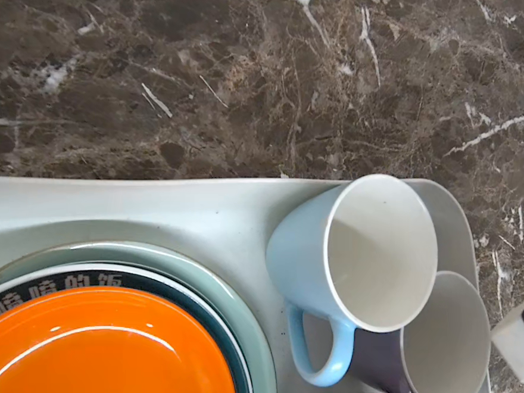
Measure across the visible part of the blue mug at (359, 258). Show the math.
Real size ≈ 11.7 cm
Edges: (287, 319), (425, 205)
Size in the image = √((425 − 287)² + (319 − 205)²) = 179 px
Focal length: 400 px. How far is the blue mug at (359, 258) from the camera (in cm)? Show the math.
Depth = focal length × real size ÷ size in the image = 400 × 11.7 ÷ 179 = 26.1 cm
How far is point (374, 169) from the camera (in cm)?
36.6
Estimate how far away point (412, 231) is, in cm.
25.1
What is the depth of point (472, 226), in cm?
42.7
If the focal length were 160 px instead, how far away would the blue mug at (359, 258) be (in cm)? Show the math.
Depth = focal length × real size ÷ size in the image = 160 × 11.7 ÷ 179 = 10.5 cm
